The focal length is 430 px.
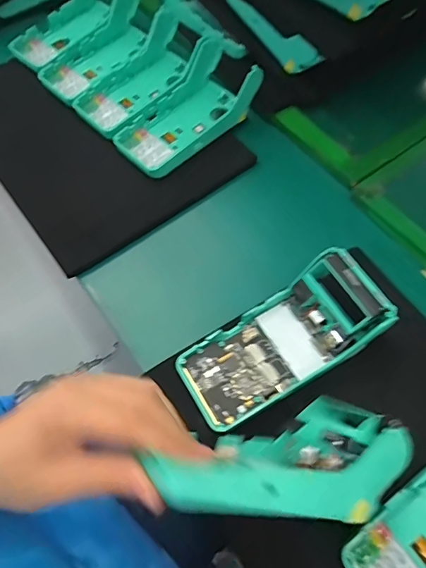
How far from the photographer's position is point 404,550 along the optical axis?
308mm

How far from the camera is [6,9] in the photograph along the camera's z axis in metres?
0.627

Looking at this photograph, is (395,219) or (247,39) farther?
(247,39)

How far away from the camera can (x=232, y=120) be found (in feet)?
1.638

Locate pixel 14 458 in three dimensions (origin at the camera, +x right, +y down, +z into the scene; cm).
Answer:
(-11.3, 9.9, 24.3)

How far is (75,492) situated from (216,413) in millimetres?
134

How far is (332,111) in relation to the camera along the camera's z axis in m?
0.519

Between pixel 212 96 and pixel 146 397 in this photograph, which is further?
pixel 212 96

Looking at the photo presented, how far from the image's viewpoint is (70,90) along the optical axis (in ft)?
1.772

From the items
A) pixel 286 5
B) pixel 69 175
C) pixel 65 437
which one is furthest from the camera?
pixel 69 175

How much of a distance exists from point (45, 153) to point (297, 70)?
1.231ft

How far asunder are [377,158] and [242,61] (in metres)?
0.221

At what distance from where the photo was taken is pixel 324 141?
49.0 centimetres

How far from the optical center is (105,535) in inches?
13.96

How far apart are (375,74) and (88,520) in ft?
1.891

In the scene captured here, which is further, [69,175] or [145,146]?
[69,175]

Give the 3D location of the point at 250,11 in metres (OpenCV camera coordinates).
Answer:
(0.044, -0.325, 0.511)

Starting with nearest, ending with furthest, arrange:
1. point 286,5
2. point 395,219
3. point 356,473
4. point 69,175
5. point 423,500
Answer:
point 356,473, point 423,500, point 395,219, point 286,5, point 69,175

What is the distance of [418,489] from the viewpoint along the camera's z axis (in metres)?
0.322

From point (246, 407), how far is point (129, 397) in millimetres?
133

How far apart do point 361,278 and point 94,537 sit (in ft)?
0.977

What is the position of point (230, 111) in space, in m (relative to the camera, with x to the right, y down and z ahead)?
(0.021, -0.197, 0.491)

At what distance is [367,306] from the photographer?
0.330m
